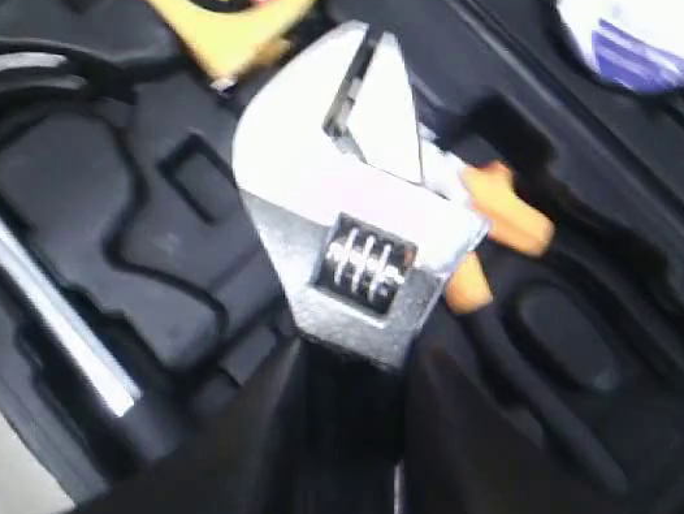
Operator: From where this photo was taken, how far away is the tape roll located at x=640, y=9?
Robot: About 8.0 inches
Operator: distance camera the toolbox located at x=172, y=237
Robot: About 7.8 inches
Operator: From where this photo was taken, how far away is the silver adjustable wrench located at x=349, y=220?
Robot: About 4.3 inches
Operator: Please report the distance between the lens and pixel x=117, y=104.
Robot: About 8.3 inches
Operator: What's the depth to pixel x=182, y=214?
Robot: About 7.8 inches
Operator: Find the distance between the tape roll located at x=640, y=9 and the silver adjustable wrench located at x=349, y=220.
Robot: About 6.0 inches
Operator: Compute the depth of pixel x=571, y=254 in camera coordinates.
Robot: About 8.0 inches
